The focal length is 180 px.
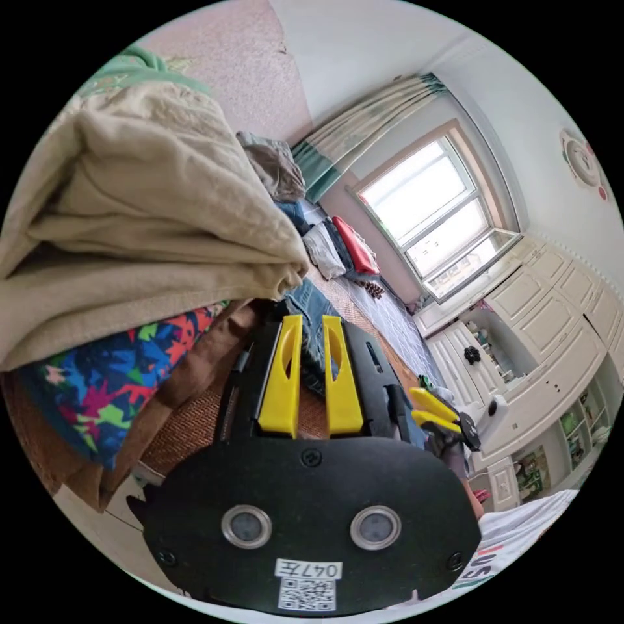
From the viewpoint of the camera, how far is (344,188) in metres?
2.703

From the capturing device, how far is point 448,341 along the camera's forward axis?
2.759m

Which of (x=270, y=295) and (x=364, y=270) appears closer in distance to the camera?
(x=270, y=295)

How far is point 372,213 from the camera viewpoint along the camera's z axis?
9.670ft

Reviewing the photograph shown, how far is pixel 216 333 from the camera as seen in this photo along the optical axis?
0.921 ft

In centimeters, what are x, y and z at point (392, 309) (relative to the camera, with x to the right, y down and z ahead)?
(124.9, -13.1, 273.4)

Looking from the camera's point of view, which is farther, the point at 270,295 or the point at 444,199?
the point at 444,199

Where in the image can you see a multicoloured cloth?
(110, 383)

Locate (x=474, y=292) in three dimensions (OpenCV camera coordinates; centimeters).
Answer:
(308.5, -48.3, 269.9)

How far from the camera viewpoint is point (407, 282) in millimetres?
3690

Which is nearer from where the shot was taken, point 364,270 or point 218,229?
point 218,229

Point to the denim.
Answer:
[311, 305]

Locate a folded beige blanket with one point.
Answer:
(142, 214)

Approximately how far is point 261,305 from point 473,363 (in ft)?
10.582

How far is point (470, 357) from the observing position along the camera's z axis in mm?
2206

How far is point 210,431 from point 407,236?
14.173ft

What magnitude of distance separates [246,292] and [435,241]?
4.538m

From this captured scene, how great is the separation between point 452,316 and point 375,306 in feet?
7.588

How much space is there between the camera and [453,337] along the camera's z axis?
8.985ft

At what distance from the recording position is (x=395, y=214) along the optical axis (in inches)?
125.01
